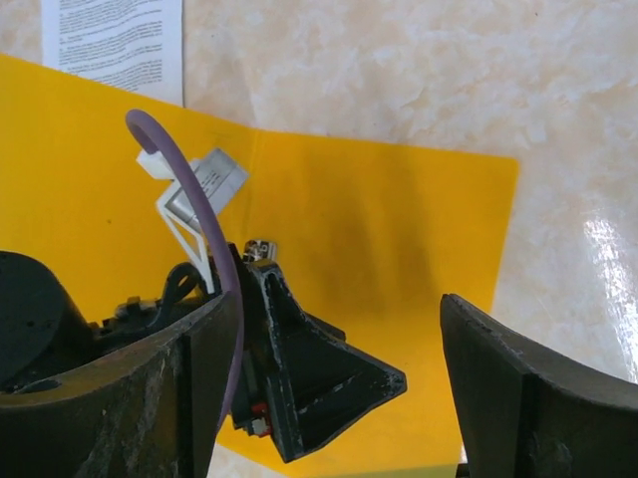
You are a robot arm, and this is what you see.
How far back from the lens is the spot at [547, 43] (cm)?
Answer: 32.5 centimeters.
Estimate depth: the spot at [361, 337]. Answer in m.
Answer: 0.382 meters.
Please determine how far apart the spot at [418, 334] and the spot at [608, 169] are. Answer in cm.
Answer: 19.5 centimeters.
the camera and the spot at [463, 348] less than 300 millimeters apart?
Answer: Yes.
